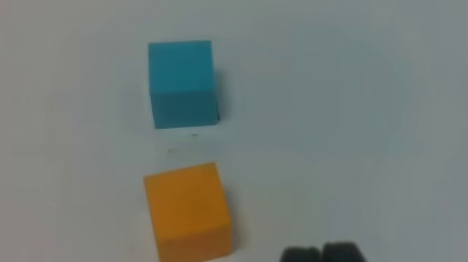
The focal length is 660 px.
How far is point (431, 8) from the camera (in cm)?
53.4
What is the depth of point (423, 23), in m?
0.523
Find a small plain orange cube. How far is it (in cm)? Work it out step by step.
Position in the image: (192, 225)
Endpoints: (181, 170), (199, 261)
Span in the image = √((199 − 181)² + (261 − 170)²) = 93 px
True span ≈ 5.3 cm
Depth = focal length × true span ÷ span in the image = 660 × 5.3 ÷ 93 = 37.6 cm
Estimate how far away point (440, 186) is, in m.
0.429
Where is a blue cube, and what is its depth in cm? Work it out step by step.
Position in the image: (183, 78)
Endpoints: (180, 43), (185, 126)
Span in the image = √((185 − 180)² + (126 − 43)²) = 83 px
True span ≈ 5.4 cm
Depth = focal length × true span ÷ span in the image = 660 × 5.4 ÷ 83 = 42.9 cm
